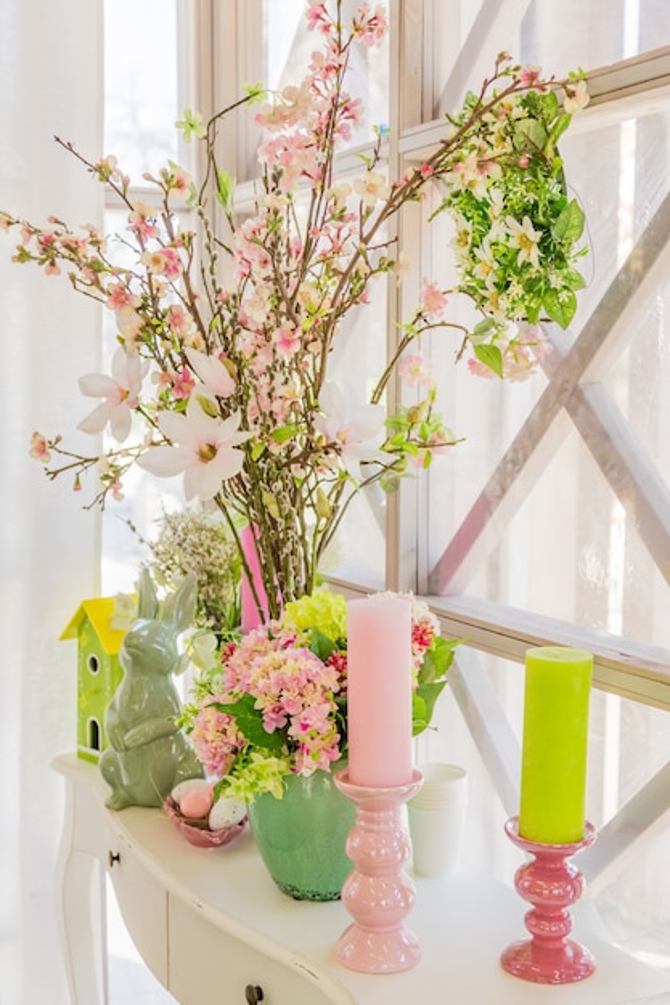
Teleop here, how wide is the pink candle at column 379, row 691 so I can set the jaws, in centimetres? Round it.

Best guess: 5 cm.

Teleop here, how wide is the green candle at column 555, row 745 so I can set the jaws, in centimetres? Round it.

Best guess: 5 cm.

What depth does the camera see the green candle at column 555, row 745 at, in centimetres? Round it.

Looks like 152 cm.

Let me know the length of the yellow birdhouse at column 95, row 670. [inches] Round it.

Best guess, 8 in.

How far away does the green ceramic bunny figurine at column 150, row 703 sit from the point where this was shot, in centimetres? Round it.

Its depth is about 197 cm.

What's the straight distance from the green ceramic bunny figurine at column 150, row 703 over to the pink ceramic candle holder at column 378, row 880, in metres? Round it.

Looks like 0.47 m.

